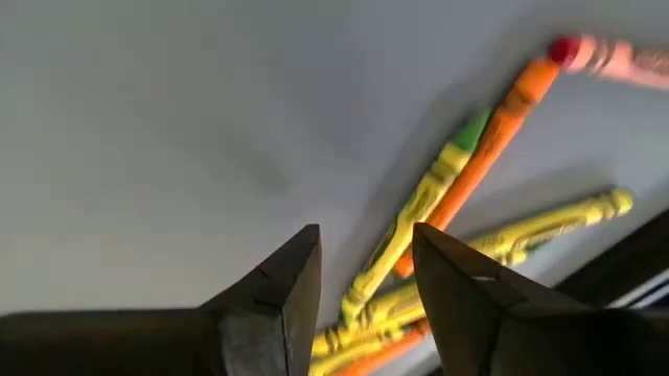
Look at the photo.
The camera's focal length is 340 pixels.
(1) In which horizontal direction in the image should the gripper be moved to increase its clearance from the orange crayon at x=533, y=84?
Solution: left
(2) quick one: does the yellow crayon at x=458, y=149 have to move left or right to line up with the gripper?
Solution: left
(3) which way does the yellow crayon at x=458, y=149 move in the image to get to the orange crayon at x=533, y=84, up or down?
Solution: up
